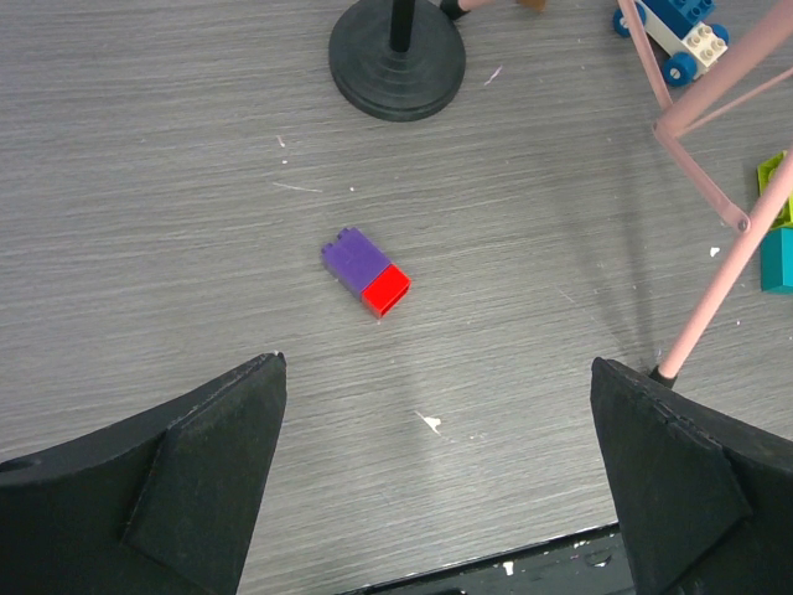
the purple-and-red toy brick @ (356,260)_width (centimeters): 3.4
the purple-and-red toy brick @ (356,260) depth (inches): 14.8
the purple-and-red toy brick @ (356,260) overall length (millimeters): 60
